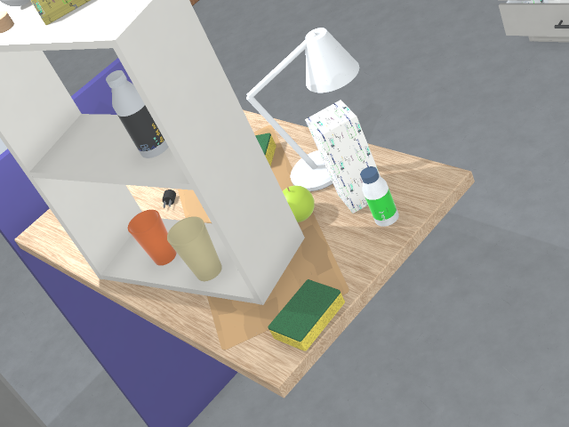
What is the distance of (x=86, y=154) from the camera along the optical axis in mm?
1643

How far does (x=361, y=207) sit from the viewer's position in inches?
67.47

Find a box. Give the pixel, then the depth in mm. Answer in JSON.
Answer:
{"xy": [342, 151], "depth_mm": 1636}

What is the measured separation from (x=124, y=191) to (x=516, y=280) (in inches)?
46.14

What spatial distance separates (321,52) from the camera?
1662mm

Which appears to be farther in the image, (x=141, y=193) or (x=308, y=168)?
(x=141, y=193)

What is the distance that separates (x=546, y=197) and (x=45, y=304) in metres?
1.682

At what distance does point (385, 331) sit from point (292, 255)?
37.64 inches

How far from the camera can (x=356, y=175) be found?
1673 mm

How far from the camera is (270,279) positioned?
1635mm

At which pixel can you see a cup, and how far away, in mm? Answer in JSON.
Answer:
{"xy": [196, 247], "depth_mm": 1643}

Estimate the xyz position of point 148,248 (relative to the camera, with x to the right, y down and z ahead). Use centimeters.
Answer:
(-25.1, 6.5, 175.0)

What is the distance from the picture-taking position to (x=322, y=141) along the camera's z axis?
1.611m

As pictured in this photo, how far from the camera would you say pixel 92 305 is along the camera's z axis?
225.5 cm

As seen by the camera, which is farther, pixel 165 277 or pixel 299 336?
pixel 165 277

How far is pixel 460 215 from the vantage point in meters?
2.796

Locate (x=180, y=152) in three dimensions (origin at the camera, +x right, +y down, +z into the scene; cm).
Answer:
(-15.7, -9.1, 141.6)

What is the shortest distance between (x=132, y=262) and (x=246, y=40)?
7.938 feet

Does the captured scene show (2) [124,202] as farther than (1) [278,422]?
No
